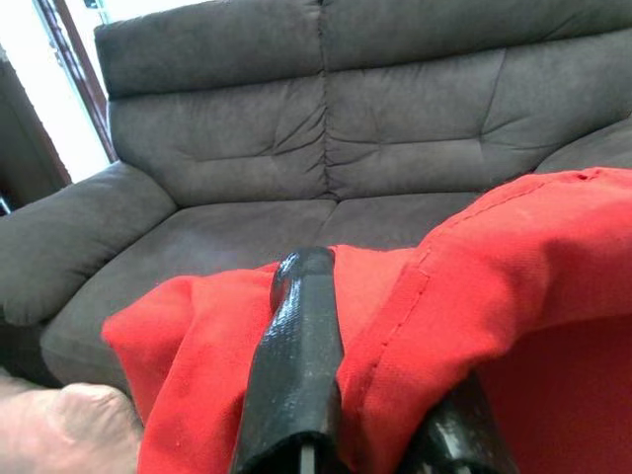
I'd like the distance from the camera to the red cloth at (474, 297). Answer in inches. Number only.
2.2
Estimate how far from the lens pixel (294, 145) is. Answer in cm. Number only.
107.5
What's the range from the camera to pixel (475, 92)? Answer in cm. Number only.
92.9
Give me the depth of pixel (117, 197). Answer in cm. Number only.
105.1
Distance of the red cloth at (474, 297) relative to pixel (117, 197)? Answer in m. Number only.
1.143
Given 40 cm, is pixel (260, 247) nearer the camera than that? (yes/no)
no
